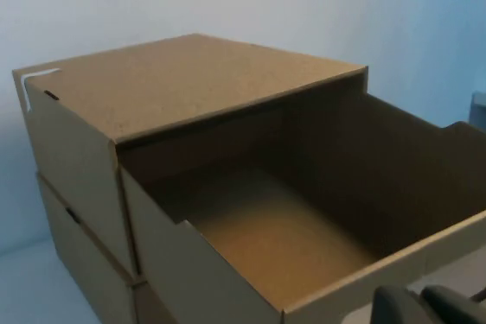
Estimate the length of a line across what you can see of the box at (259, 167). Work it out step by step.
Actual span ≈ 28.7 cm
Edges: (132, 277), (367, 75)
Apparent span = sqrt((367 - 132)^2 + (277 - 75)^2) = 310 px
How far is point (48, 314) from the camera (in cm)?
69.3
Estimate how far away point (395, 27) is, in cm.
102.9
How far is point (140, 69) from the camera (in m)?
0.567
